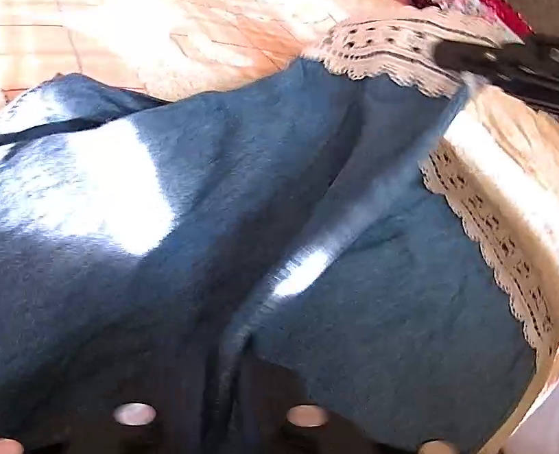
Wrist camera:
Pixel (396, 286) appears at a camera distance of 18.5 centimeters.
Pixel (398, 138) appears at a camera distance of 17.4 centimeters.
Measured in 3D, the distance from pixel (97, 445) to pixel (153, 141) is 12.2 centimeters.
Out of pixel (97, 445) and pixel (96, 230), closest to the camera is pixel (97, 445).
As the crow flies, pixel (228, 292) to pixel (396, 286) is 8.4 centimeters.
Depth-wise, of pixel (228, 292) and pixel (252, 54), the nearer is pixel (228, 292).
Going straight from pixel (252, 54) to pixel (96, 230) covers 22.1 centimeters.
